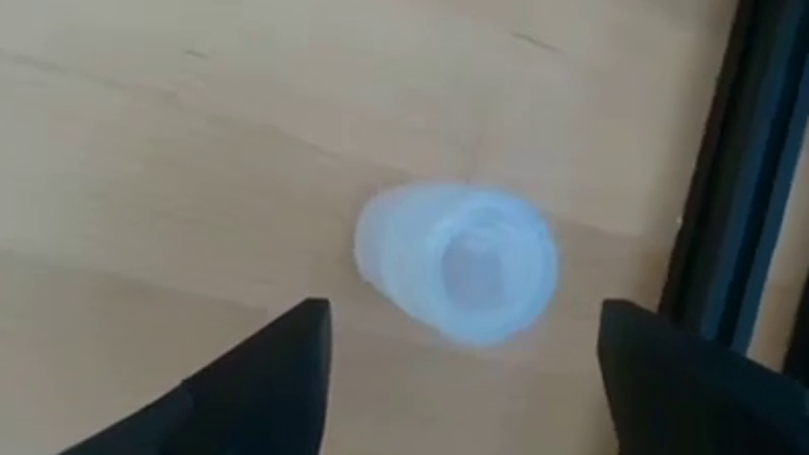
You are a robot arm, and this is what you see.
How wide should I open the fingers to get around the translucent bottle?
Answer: 3 cm.
